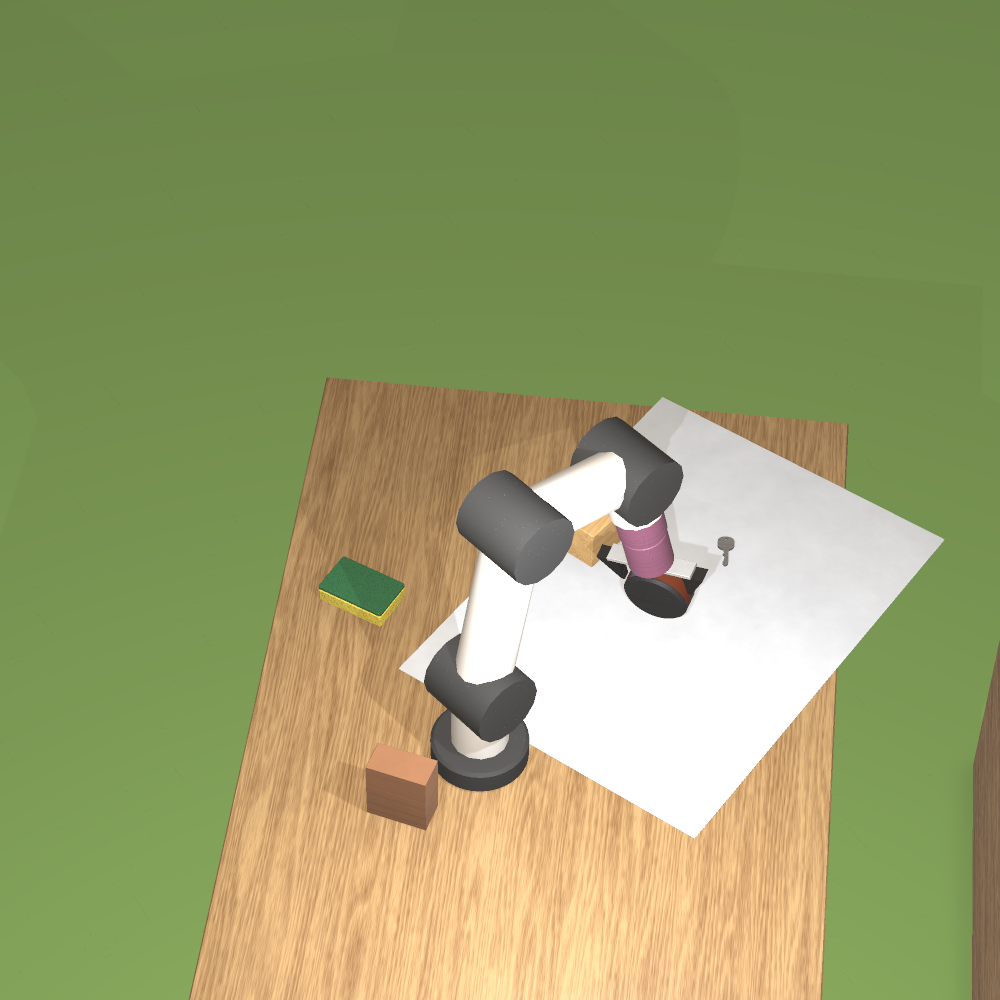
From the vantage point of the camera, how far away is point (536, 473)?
3886 millimetres

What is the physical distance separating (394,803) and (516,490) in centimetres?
43.8

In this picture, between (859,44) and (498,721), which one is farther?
(859,44)

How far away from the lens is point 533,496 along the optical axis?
3.290 meters

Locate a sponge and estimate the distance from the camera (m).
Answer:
(361,591), 3.705 m

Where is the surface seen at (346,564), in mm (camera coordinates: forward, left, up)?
(3736, 198, -83)

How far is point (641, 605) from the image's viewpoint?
143.76 inches

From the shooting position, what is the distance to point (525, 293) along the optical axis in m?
5.198

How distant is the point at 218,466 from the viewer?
4.899 metres

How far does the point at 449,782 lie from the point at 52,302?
6.337 ft

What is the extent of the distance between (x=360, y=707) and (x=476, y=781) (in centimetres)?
19.8

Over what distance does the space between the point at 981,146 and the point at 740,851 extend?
2.381 meters

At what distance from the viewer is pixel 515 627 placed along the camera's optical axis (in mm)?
3368

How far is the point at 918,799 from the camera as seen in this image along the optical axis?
14.555ft

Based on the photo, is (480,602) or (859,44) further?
(859,44)

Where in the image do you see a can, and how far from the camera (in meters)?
(658, 595), 3.614 meters

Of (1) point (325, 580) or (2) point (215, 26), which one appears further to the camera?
(2) point (215, 26)

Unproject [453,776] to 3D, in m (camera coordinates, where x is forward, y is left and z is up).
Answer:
(3.510, 0.056, -0.335)

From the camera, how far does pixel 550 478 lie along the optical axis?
335.1cm
